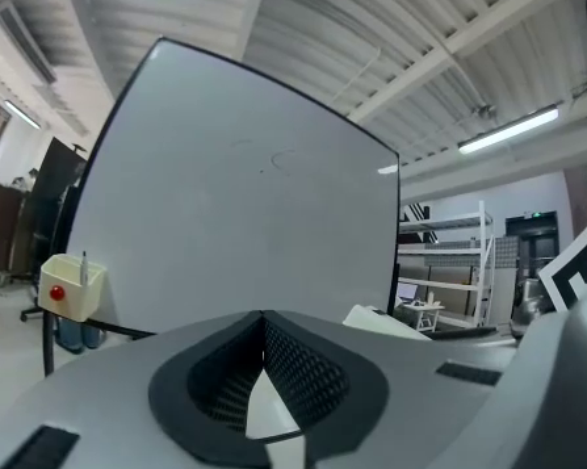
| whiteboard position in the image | (242, 233) |
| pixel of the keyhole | Not in view |
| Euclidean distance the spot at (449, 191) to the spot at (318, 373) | 186in |
